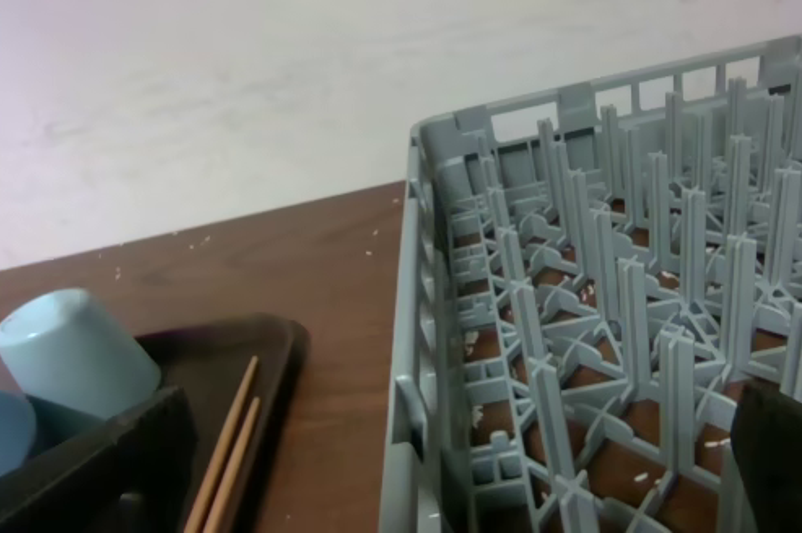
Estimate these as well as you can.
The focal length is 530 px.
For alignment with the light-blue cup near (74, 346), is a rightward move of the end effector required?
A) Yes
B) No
B) No
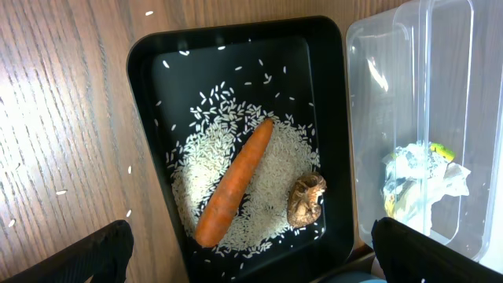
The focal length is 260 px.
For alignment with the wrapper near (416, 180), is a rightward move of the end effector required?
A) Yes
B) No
A) Yes
